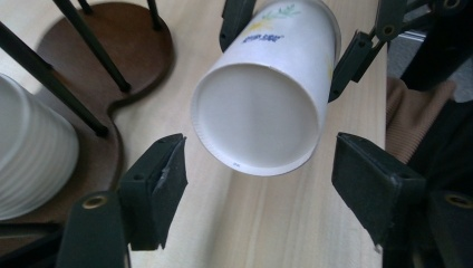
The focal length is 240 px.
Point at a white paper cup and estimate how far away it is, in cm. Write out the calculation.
Position in the image: (260, 99)
Edges: (208, 71), (327, 96)
Size in the image = √((327 - 208)² + (96 - 71)²) = 122 px
Real size ≈ 4.6 cm
Depth = focal length · real size / size in the image = 240 · 4.6 / 122 = 9.0 cm
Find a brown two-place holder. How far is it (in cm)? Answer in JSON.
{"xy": [132, 34], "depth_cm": 20.3}
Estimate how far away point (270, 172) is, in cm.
10.6
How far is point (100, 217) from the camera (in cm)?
6.0
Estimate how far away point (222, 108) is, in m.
0.098
